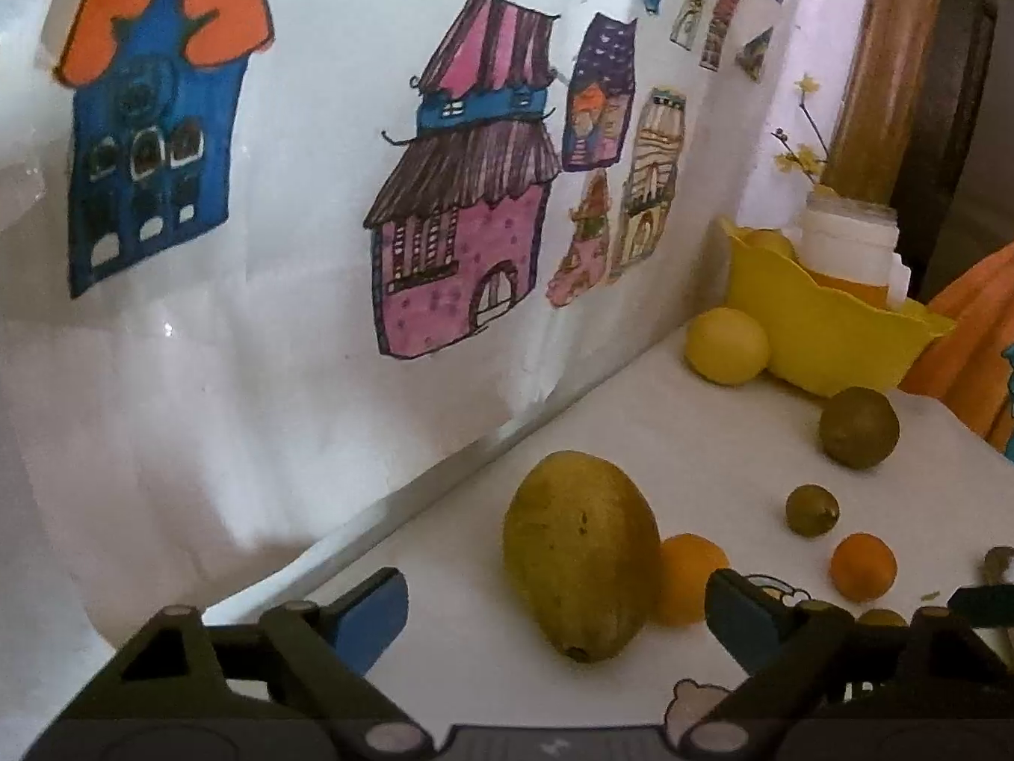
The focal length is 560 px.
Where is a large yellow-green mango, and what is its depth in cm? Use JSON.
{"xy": [580, 553], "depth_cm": 16.1}
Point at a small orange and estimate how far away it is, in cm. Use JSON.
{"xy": [682, 579], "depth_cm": 18.8}
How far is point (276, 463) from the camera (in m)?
0.12
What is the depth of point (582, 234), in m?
0.21
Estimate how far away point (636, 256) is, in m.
0.28
